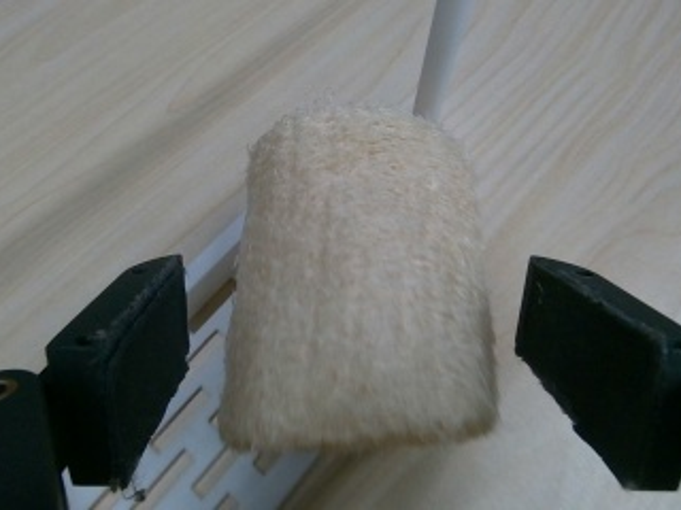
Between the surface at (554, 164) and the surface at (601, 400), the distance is 12.0cm.
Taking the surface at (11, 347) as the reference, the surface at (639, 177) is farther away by 3.2cm.
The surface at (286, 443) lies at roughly 8.2cm from the camera.
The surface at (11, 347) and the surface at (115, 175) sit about 7.0cm from each other.
